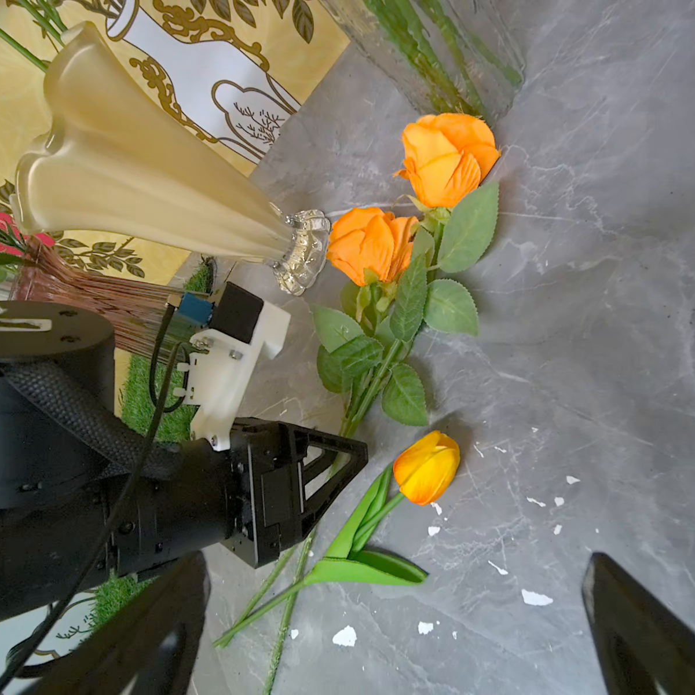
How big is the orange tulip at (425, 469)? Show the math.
Actual size: about 4.4 cm
Edges: (402, 493), (454, 441)
Size in the image = sqrt((454 - 402)^2 + (493 - 441)^2) = 74 px
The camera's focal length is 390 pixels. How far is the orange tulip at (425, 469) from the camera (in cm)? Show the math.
Distance = focal length * actual size / size in the image = 390 * 4.4 / 74 = 23.2 cm
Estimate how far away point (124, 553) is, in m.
0.183
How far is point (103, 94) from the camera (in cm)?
26.3
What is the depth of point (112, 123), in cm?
26.7
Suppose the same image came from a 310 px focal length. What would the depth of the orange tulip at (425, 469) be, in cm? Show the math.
Distance = focal length * actual size / size in the image = 310 * 4.4 / 74 = 18.4 cm
